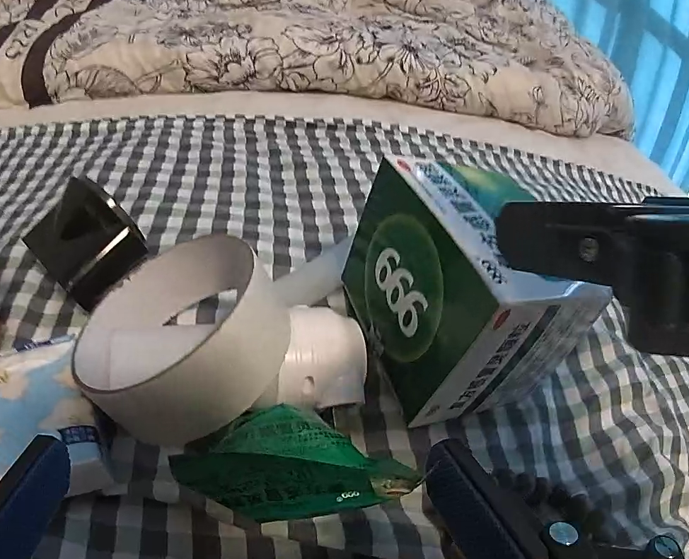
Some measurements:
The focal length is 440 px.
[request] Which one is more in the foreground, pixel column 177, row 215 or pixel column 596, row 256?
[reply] That's pixel column 596, row 256.
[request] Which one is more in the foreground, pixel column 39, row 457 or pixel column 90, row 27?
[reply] The closer one is pixel column 39, row 457.
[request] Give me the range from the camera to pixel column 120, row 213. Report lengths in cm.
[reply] It's roughly 18.5 cm from the lens.
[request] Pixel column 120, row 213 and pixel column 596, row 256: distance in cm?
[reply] Estimated: 19.1 cm.
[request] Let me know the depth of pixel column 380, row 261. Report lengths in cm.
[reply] Maybe 19.1 cm.
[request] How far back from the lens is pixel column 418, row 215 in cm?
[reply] Somewhere near 16.4 cm.
